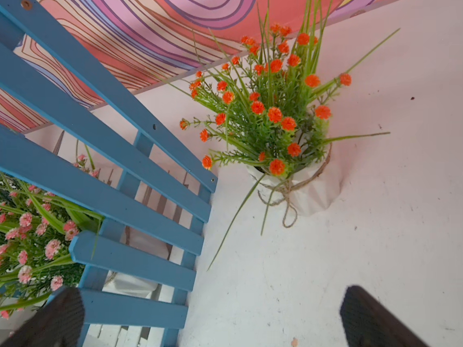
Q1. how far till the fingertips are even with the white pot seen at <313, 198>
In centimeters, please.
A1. 15.6 cm ahead.

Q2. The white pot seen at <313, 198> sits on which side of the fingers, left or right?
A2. Right, no doubt.

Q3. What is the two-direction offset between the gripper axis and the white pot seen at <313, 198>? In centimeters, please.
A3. It's 9.4 cm to the right and 7.4 cm down in the gripper's frame.

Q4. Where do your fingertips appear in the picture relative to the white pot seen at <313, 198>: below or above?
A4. The fingertips appear below the white pot seen at <313, 198> in the picture.

